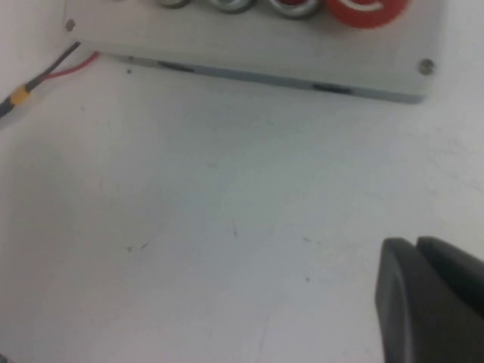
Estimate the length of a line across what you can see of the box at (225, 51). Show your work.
True size ~ 18.6 cm
Edge pixels: (101, 51), (438, 51)
Size in pixels = 438 - 101 = 337 px
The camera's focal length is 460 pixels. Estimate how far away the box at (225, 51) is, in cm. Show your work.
Depth = focal length * true size / size in pixels = 460 * 18.6 / 337 = 25.4 cm
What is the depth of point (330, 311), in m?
0.288
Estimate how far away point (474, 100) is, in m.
0.264
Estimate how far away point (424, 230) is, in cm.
27.2
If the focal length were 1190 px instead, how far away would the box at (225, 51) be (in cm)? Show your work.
Depth = focal length * true size / size in pixels = 1190 * 18.6 / 337 = 65.7 cm
